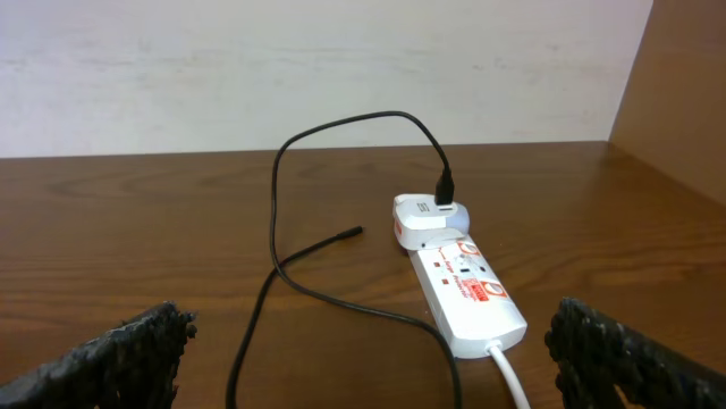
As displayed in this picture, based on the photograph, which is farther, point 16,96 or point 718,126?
point 16,96

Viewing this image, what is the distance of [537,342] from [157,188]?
1.576 feet

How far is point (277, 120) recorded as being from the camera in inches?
22.09

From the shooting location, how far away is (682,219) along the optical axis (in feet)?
1.40

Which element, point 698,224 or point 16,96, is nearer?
point 698,224

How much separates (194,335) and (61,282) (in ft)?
0.54

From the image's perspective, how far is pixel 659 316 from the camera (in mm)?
304

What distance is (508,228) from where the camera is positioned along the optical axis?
413mm

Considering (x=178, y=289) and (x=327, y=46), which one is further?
(x=327, y=46)

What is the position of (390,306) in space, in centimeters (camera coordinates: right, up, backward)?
(2.7, -8.9, -31.5)

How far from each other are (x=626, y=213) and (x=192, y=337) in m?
0.49

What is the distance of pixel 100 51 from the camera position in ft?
1.59

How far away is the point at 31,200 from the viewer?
0.47 m

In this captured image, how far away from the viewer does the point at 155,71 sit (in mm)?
505

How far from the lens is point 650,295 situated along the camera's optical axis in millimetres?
324

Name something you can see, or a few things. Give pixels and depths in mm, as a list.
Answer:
- white adapter [429,216]: 349 mm

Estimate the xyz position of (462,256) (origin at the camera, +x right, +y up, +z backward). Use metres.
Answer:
(0.095, -0.049, -0.339)

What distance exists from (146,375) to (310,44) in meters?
0.50
